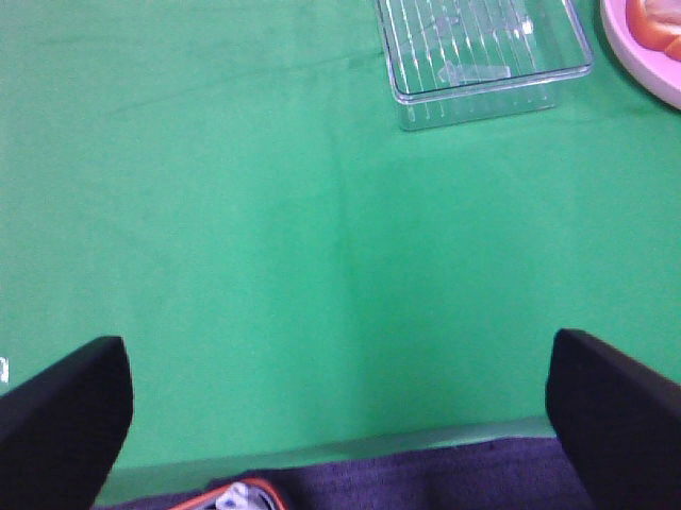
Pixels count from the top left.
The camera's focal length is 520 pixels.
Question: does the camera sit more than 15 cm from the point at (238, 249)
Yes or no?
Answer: yes

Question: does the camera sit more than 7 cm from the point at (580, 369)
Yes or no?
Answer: yes

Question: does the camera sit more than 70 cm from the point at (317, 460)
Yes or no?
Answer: no

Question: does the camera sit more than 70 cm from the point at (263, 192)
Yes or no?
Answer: no

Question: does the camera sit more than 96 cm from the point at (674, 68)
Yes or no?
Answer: no

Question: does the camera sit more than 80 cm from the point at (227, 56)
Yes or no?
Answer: no

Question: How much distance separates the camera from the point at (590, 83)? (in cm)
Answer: approximately 39.6 cm

